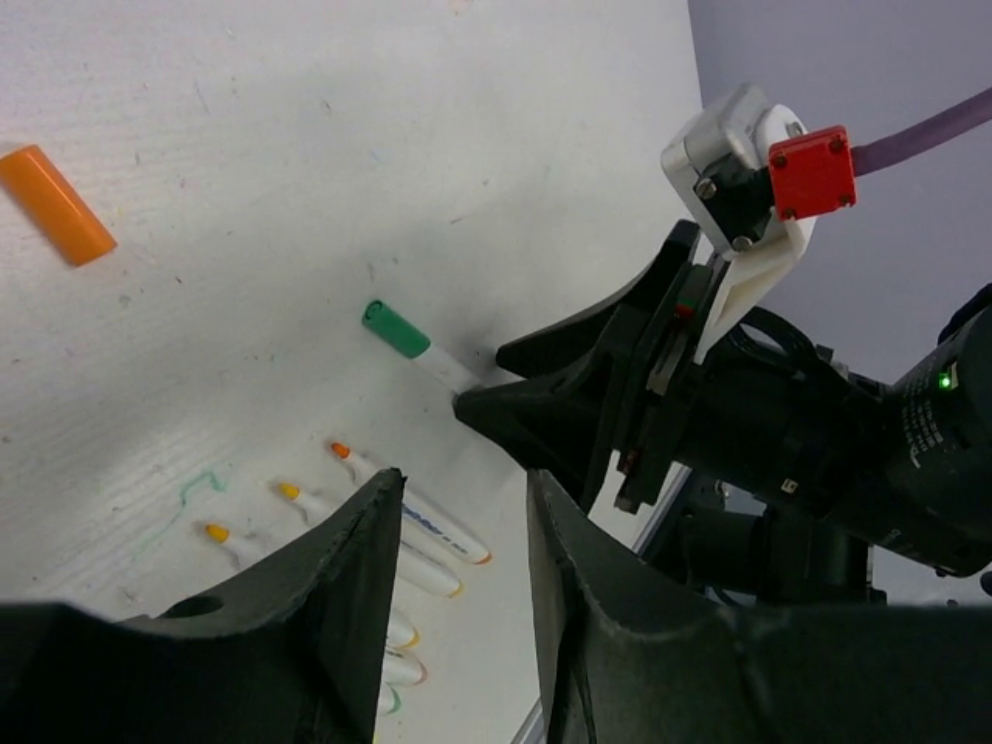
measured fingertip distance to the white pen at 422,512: 5.3 in.
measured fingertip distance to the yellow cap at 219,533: 4.0 in.
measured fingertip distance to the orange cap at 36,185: 5.4 in.
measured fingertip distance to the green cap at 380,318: 4.8 in.
